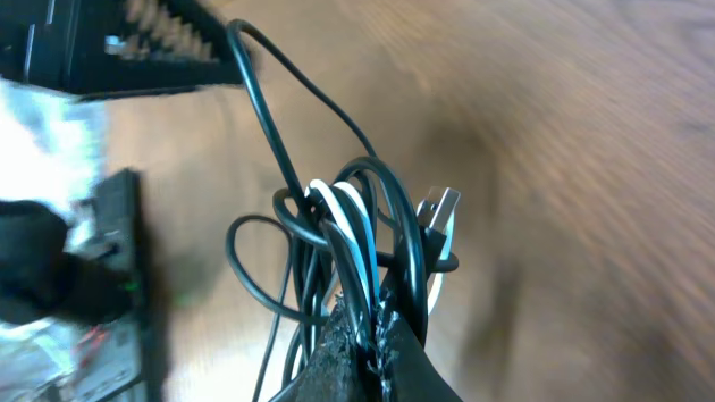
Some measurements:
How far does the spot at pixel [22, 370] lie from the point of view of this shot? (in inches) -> About 13.6 in from the camera.
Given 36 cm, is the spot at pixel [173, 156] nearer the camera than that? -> No.
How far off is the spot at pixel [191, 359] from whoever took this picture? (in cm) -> Approximately 35.1 cm.
